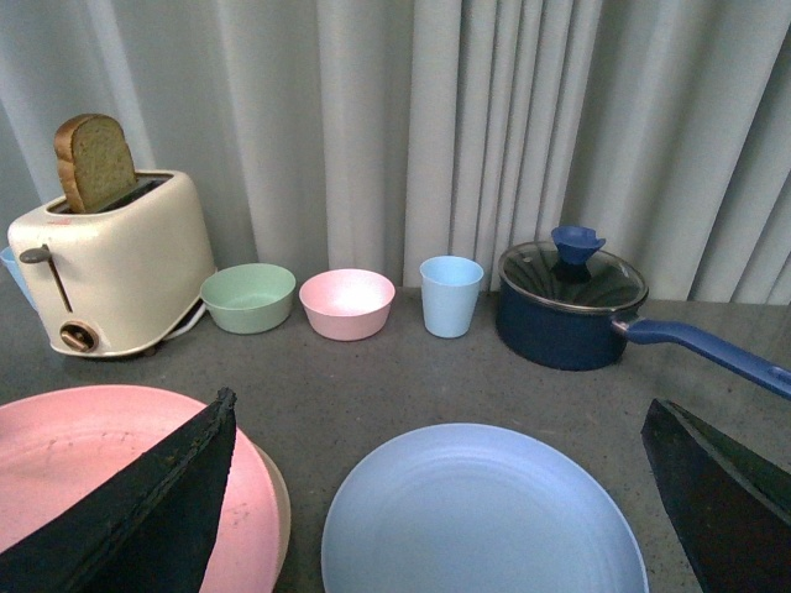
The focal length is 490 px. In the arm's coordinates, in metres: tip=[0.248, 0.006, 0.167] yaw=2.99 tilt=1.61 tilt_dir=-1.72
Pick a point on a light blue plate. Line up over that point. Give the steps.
Light blue plate: pixel (454, 507)
Going straight down, the gripper lands: below the image
Offset right in the image ≈ 0.034 m
Offset up in the image ≈ 0.191 m
Image right, in the arm's axes = (cos(yaw), sin(yaw)) = (cos(2.99), sin(2.99)) = (-0.989, 0.151)
Image up, in the arm's axes = (-sin(yaw), cos(yaw)) = (-0.151, -0.989)
Move = offset right * image right + offset up * image up = 0.034 * (-0.989, 0.151) + 0.191 * (-0.151, -0.989) = (-0.062, -0.184) m
Target = tip + move = (0.248, 0.006) + (-0.062, -0.184) = (0.186, -0.178) m
Distance to move = sqrt((-0.062)^2 + (-0.184)^2) = 0.194 m
Lined up before moving (within 0.02 m)? 0.194 >= 0.02, so no
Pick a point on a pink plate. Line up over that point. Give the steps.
Pink plate: pixel (67, 439)
Going straight down, the gripper lands: below the image
Offset right in the image ≈ -0.262 m
Offset up in the image ≈ 0.200 m
Image right, in the arm's axes = (cos(yaw), sin(yaw)) = (cos(2.99), sin(2.99)) = (-0.989, 0.151)
Image up, in the arm's axes = (-sin(yaw), cos(yaw)) = (-0.151, -0.989)
Move = offset right * image right + offset up * image up = -0.262 * (-0.989, 0.151) + 0.200 * (-0.151, -0.989) = (0.229, -0.237) m
Target = tip + move = (0.248, 0.006) + (0.229, -0.237) = (0.477, -0.231) m
Distance to move = sqrt(0.229^2 + (-0.237)^2) = 0.330 m
Lined up before moving (within 0.02 m)? 0.330 >= 0.02, so no
